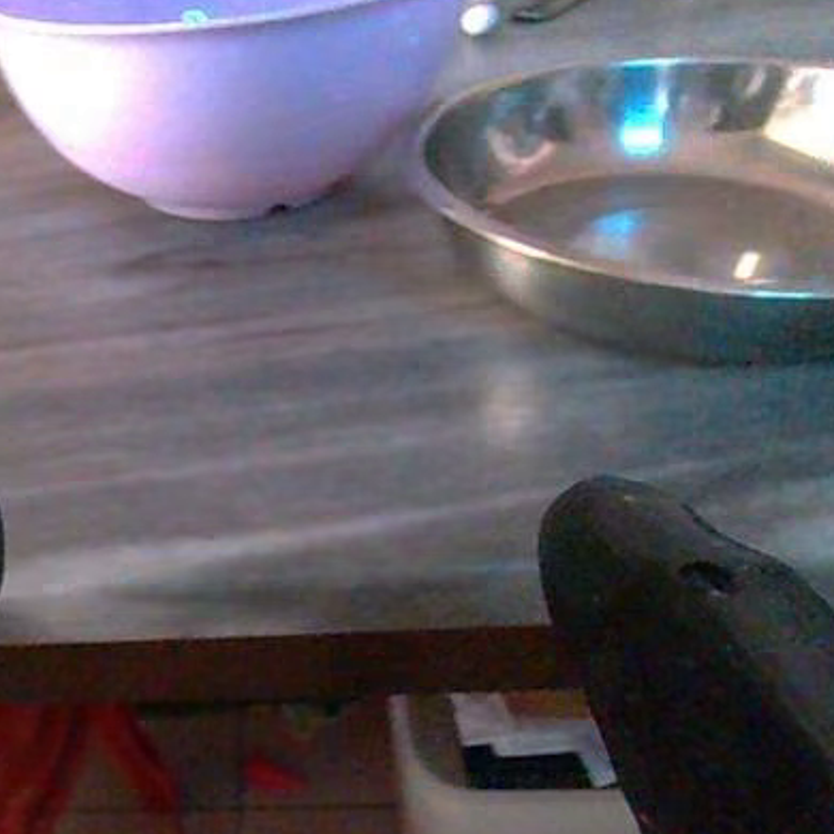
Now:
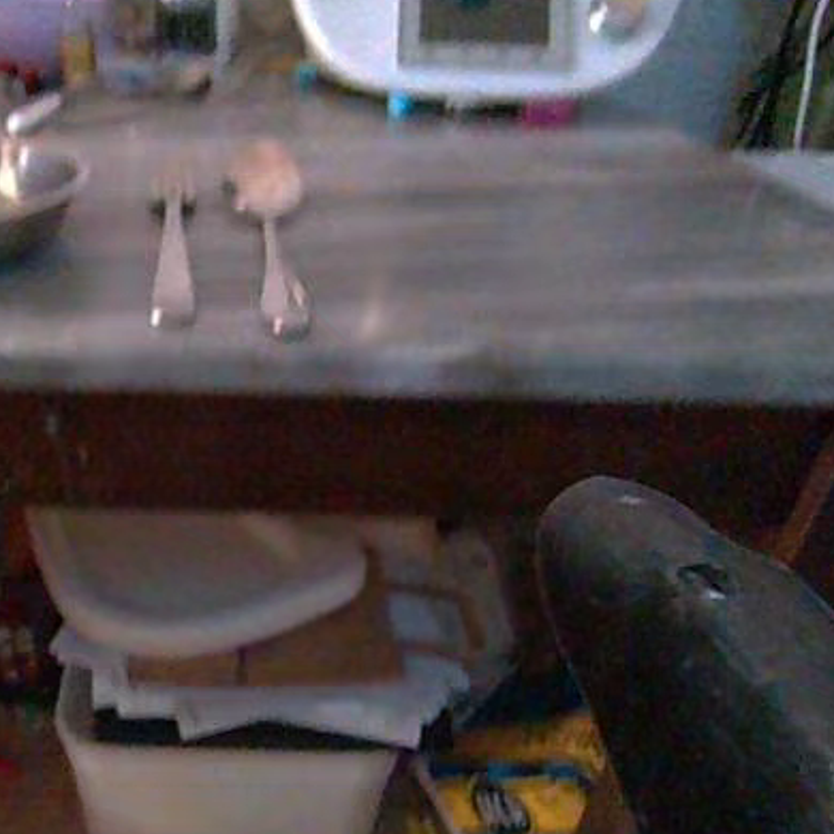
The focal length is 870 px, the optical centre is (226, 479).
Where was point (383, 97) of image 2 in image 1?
out of view
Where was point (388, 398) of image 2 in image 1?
out of view
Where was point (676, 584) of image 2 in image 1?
on the gripper
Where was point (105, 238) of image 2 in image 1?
out of view
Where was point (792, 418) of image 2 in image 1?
out of view
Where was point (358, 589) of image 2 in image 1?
hidden
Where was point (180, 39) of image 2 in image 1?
out of view
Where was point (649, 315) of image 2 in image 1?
out of view
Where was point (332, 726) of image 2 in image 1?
hidden
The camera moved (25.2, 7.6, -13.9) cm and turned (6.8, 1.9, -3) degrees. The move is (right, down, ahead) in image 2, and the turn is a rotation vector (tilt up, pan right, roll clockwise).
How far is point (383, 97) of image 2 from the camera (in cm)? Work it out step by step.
Match in image 1: out of view, so can't triangulate
Estimated depth ~ 65.1 cm
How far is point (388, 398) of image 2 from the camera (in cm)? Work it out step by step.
Match in image 1: out of view, so can't triangulate
Estimated depth ~ 30.6 cm
